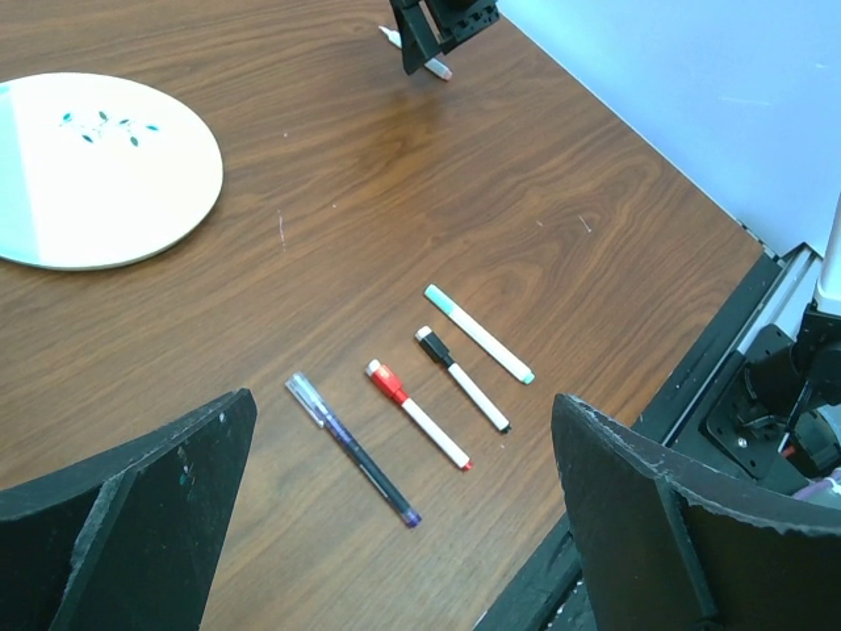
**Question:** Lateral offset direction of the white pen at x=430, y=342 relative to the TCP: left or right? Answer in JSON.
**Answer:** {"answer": "right"}

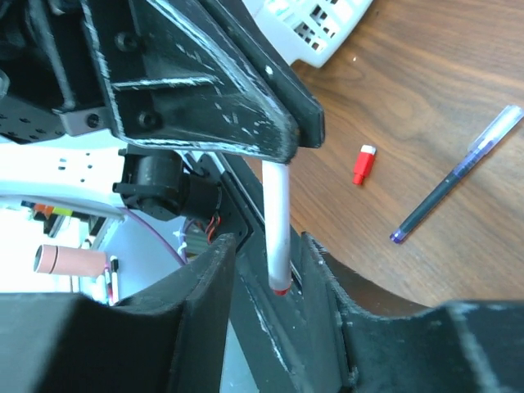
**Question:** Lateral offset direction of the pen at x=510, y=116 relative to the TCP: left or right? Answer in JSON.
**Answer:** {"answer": "right"}

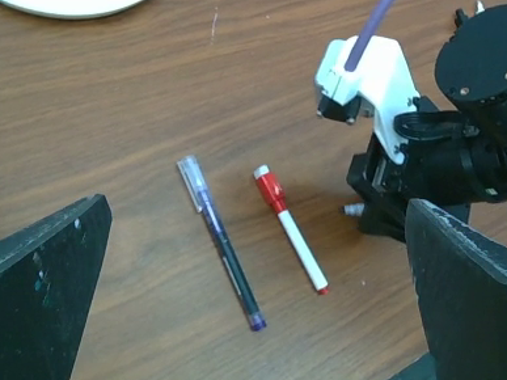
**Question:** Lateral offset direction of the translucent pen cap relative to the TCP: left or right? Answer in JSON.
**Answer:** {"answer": "left"}

